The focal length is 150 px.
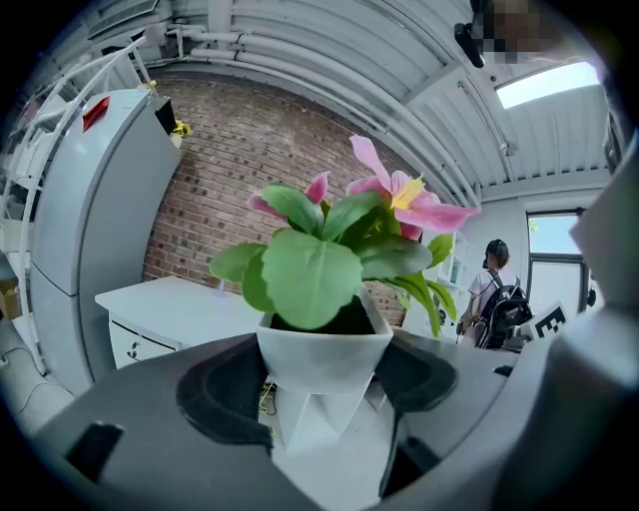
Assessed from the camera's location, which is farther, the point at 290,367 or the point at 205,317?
the point at 205,317

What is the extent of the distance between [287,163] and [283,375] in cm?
124.8

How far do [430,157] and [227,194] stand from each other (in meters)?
2.06

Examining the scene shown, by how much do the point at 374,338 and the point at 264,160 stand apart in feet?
4.09

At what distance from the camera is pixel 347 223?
0.218 feet

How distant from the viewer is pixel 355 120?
1.23 m

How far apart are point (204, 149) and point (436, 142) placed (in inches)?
84.28

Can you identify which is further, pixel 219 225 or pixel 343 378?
pixel 219 225

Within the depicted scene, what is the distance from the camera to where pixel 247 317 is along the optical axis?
25.04 inches

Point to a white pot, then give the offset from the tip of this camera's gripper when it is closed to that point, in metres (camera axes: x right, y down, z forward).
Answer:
[322,350], offset (-0.007, -0.013, -0.052)

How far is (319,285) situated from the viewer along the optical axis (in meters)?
0.05

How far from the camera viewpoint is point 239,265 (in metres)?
0.07

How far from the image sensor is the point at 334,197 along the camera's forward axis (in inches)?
45.87

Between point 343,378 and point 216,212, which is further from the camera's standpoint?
point 216,212

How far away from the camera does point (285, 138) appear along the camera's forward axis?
101.0cm

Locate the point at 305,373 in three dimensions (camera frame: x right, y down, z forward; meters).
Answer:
(-0.007, 0.057, 0.062)

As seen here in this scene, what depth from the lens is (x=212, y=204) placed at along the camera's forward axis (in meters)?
0.84

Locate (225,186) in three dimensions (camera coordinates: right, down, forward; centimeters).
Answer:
(-64.4, -47.6, 86.9)
